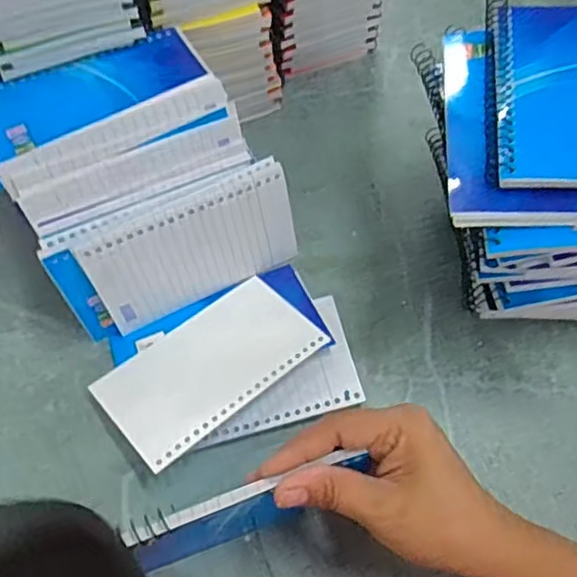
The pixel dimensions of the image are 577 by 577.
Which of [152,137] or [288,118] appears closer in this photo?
[152,137]

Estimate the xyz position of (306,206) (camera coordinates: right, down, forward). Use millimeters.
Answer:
(14, -62, 473)

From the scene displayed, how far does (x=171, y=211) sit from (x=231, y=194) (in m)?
0.037

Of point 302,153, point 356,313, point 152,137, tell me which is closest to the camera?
point 152,137

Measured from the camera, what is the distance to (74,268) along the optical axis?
0.377 m

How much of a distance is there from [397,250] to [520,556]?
224 millimetres

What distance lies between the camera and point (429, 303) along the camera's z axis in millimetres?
425

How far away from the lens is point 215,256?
0.417 metres

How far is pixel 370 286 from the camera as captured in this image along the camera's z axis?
0.437m

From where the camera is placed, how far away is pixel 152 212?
1.249 ft

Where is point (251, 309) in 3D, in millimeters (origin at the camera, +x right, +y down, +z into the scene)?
(-24, 14, 427)

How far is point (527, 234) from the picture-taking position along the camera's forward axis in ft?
0.970

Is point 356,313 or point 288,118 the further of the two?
point 288,118

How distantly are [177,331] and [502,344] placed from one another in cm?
21.4

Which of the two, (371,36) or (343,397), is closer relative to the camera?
(343,397)

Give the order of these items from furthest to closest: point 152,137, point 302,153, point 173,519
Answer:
point 302,153
point 152,137
point 173,519

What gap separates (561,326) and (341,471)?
0.675 feet

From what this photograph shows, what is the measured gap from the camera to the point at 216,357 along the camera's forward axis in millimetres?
405

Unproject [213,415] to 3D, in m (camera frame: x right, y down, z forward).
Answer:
(-0.043, 0.074, 0.373)

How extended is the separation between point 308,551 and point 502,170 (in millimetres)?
232

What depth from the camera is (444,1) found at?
0.596m

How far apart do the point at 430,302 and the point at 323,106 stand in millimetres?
205

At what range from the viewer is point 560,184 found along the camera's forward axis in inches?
11.28
